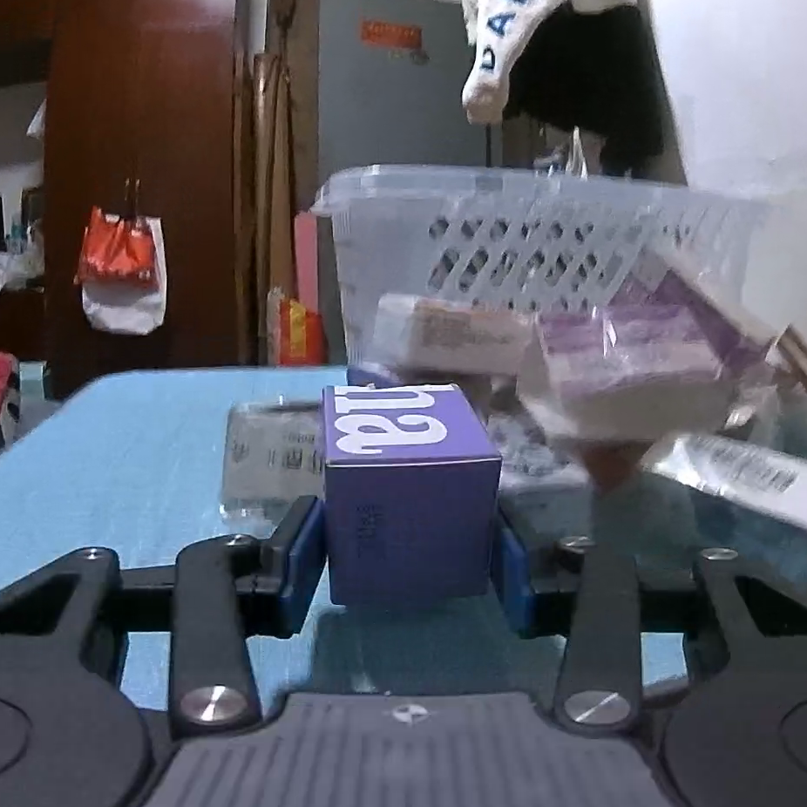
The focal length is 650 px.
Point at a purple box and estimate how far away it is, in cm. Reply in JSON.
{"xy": [410, 455], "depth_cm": 13.0}
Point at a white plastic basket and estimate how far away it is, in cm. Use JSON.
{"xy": [492, 239], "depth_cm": 34.5}
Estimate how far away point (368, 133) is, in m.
2.733
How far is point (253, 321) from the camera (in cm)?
263.4
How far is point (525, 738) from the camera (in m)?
0.057
